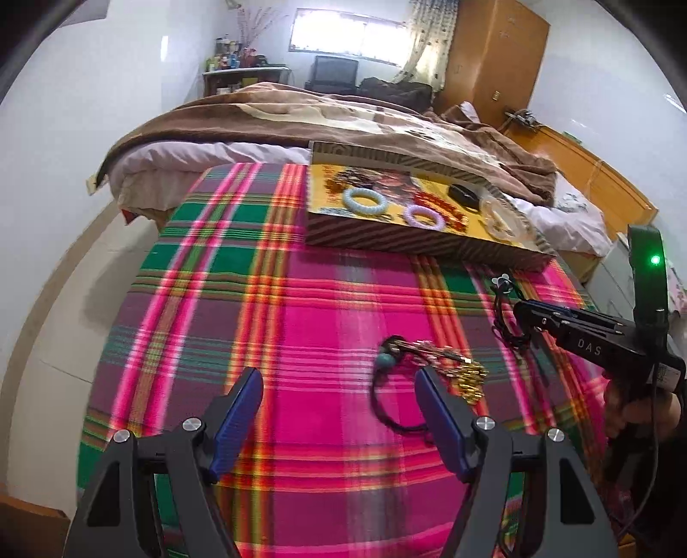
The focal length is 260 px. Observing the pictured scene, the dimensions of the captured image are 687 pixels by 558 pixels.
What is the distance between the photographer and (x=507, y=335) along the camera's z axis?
8.00 inches

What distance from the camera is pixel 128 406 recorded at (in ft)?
0.379

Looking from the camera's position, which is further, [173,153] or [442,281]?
[173,153]

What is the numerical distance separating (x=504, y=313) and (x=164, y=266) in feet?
1.055

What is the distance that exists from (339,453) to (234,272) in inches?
6.13

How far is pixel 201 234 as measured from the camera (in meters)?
0.228

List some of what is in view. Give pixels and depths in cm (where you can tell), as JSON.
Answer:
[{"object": "brown blanket", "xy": [344, 116], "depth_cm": 85.0}, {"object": "teal bead", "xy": [384, 359], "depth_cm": 15.9}, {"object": "gold chain", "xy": [466, 378]}]

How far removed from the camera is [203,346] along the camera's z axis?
15.6 centimetres

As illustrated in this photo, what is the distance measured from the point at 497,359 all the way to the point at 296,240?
0.681 ft

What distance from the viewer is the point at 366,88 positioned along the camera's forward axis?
1797 millimetres

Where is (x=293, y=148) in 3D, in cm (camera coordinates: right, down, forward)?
(-10.8, -35.5, 53.6)

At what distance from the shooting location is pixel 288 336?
0.173 meters

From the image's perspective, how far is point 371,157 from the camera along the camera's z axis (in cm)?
38.4

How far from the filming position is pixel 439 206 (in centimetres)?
33.5

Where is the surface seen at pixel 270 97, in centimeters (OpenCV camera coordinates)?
(-28.0, -81.8, 80.1)

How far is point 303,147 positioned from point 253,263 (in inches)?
18.88

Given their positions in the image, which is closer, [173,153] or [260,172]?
[260,172]

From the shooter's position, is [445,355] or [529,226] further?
[529,226]
